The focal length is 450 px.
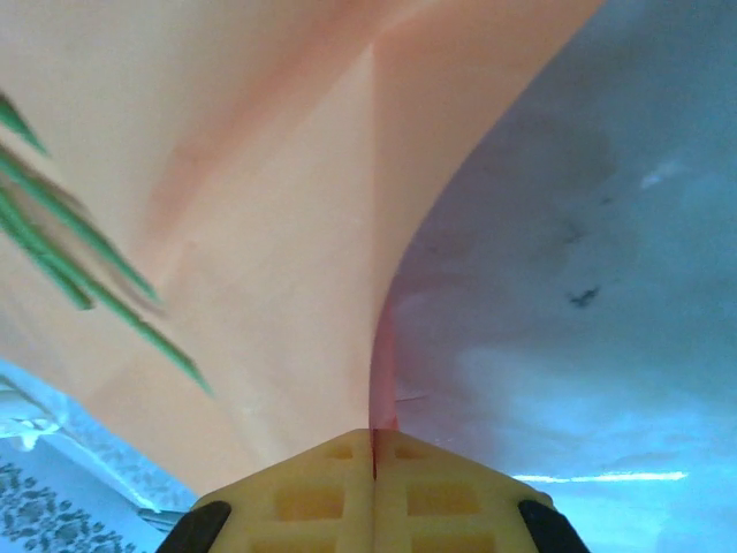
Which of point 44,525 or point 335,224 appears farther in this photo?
point 44,525

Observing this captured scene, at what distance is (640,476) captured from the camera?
121 millimetres

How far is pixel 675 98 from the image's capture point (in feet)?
0.203

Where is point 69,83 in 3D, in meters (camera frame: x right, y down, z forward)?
(-0.074, -0.049, 0.111)

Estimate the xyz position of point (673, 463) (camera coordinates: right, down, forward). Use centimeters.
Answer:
(7.7, 4.6, 11.3)

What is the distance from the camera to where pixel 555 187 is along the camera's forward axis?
7.7 cm

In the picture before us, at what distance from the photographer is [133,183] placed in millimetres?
128

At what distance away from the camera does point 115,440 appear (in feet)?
1.269

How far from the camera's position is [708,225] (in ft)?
0.234

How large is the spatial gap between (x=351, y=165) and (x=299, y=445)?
0.507ft

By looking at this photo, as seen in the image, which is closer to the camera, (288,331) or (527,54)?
(527,54)

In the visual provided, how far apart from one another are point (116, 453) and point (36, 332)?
0.696 feet

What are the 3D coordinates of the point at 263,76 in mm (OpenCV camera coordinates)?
(-20, -39, 86)

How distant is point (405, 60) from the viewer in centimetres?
7.3

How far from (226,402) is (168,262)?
0.088 metres

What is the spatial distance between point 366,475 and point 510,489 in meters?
0.022

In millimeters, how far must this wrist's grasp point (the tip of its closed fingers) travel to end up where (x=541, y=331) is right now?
46

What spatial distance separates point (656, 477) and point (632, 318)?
0.059 metres

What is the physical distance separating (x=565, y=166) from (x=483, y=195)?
0.015m

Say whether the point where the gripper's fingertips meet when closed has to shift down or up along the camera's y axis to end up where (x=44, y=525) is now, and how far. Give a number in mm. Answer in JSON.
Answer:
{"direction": "down", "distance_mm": 314}

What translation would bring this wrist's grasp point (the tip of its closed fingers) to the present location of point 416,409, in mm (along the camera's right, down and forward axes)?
(15, 6, 53)

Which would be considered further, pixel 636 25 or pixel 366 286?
pixel 366 286

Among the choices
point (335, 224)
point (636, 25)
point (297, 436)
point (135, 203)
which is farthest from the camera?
point (297, 436)

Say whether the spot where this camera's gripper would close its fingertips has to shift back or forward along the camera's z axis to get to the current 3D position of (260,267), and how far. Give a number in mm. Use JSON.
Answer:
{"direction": "forward", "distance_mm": 36}

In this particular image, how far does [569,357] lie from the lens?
0.103 metres

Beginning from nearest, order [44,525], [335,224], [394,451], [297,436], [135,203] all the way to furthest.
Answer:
[394,451]
[335,224]
[135,203]
[297,436]
[44,525]

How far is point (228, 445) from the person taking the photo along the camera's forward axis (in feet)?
0.831
